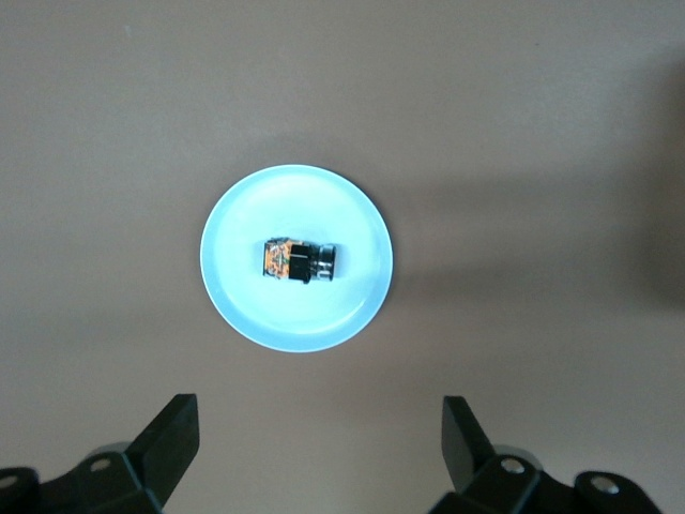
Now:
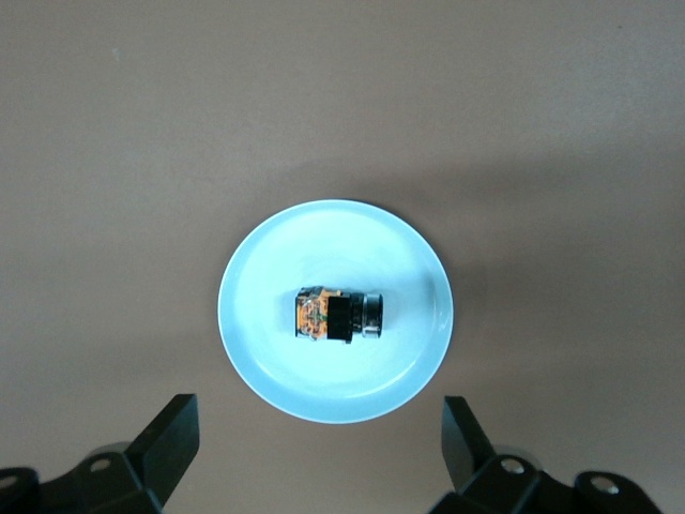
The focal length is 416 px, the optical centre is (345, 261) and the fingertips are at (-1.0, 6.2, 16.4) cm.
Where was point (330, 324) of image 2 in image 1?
[292, 267]
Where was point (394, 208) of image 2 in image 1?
[351, 176]
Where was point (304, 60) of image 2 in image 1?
[285, 49]
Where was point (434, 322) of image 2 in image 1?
[377, 274]
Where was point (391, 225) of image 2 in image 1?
[348, 191]
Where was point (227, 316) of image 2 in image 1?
[207, 255]
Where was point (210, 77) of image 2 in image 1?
[206, 56]
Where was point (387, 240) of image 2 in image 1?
[345, 204]
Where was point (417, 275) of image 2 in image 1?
[367, 235]
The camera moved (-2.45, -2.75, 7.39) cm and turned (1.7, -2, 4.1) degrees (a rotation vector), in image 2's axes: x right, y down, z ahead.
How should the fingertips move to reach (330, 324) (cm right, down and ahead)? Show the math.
Match in image 1: (292, 267)
Lens distortion: small
Without the rotation = (292, 267) rotated by (-1.7, 2, -4.1) degrees = (308, 283)
Shift in y = 283 − 324 = -41 px
Pixels from centre = 283 − 261 = 22 px
Depth = (focal length × move down − pixels from centre × move ahead) ÷ shift = (416 × (-2.75) − 22 × 7.39) ÷ (-41) = (-1144 − 162.58) ÷ (-41) = -1306.58 ÷ (-41) = 31.9 cm
Right of the camera = (x − centre x) × depth ÷ focal length = (330 − 345) × 31.9 ÷ 416 = -1.2 cm
Down from the camera = (y − centre y) × depth ÷ focal length = (324 − 261) × 31.9 ÷ 416 = 4.8 cm
Offset = (right, down, depth) − fingertips = (-1.2, 4.8, 31.9) − (-1.0, 6.2, 16.4) = (-0.2, -1.4, 15.5) cm
Between the fingers? no
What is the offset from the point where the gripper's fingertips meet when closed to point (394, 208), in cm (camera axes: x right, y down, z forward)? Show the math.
Match in image 1: (351, 176)
Lens distortion: small
Without the rotation = (351, 176) rotated by (-1.7, 2, -4.1) degrees = (360, 188)
Shift in x = 360 − 394 = -34 px
Pixels from centre = 360 − 345 = 15 px
Depth = (focal length × move right − pixels from centre × move ahead) ÷ shift = (416 × (-2.45) − 15 × 7.39) ÷ (-34) = (-1019.2 − 110.85) ÷ (-34) = -1130.05 ÷ (-34) = 33.2 cm
Right of the camera = (x − centre x) × depth ÷ focal length = (394 − 345) × 33.2 ÷ 416 = 3.9 cm
Down from the camera = (y − centre y) × depth ÷ focal length = (208 − 261) × 33.2 ÷ 416 = -4.2 cm
Offset = (right, down, depth) − fingertips = (3.9, -4.2, 33.2) − (-1.0, 6.2, 16.4) = (4.9, -10.4, 16.8) cm
Between the fingers? no
